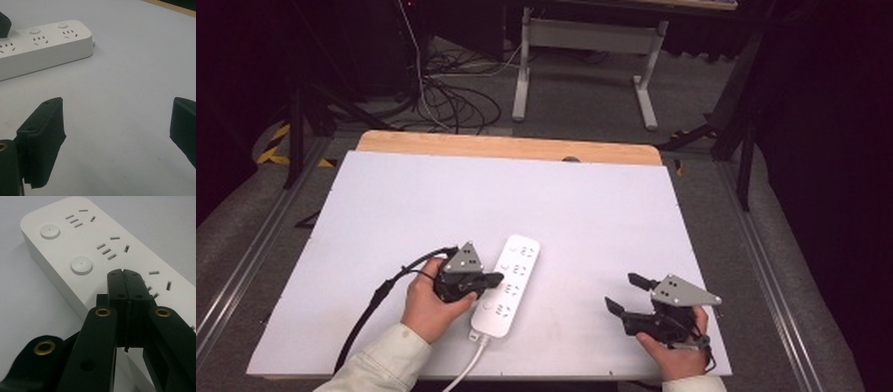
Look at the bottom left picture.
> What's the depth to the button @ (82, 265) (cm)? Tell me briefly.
Approximately 12.1 centimetres.
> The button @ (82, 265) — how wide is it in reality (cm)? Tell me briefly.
About 1.4 centimetres.
